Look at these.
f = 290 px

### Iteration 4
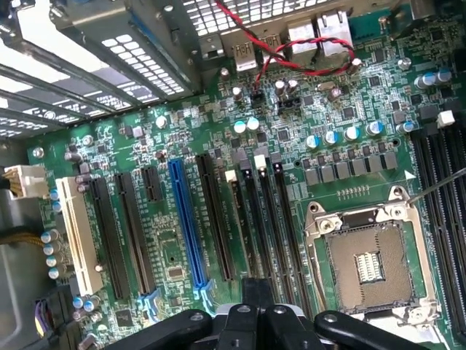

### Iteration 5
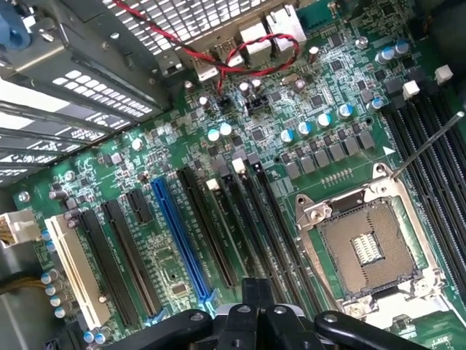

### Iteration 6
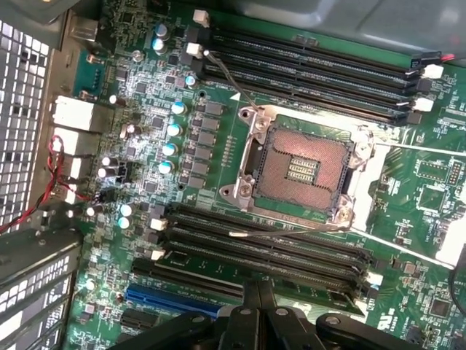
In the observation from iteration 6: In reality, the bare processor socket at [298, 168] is 9 cm wide.
